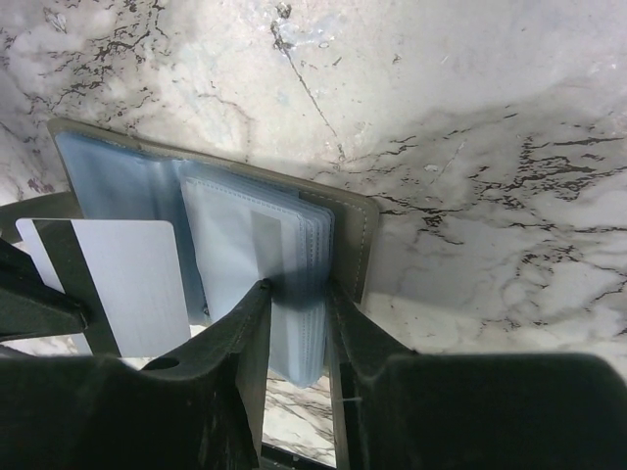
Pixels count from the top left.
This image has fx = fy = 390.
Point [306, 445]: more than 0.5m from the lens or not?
no
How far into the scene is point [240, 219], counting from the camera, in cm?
13.8cm
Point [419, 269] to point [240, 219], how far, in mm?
66mm
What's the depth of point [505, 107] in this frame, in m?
0.096m
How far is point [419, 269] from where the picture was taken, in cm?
13.4cm
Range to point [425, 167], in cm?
11.4cm
